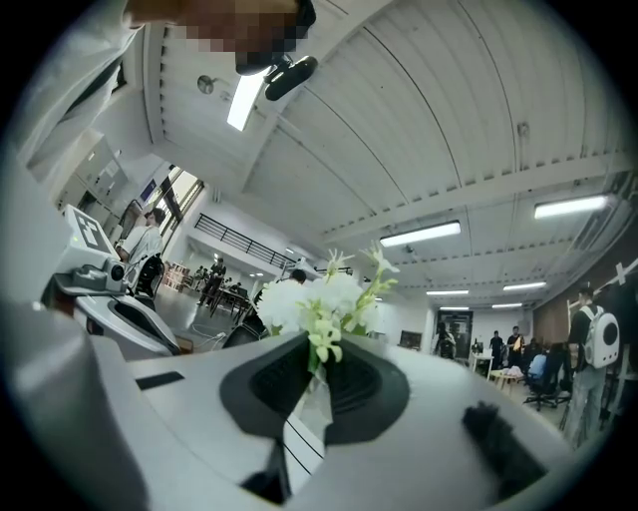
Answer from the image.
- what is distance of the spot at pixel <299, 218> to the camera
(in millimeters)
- Roughly 3109 millimeters from the viewpoint.
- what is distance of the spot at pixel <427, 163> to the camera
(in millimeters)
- Roughly 1321 millimeters from the viewpoint.
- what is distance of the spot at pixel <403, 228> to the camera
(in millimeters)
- Roughly 2470 millimeters from the viewpoint.
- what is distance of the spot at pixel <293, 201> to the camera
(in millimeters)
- Roughly 2658 millimeters from the viewpoint.
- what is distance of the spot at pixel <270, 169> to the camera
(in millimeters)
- Roughly 2057 millimeters from the viewpoint.
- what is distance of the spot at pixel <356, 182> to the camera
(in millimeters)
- Roughly 1877 millimeters from the viewpoint.
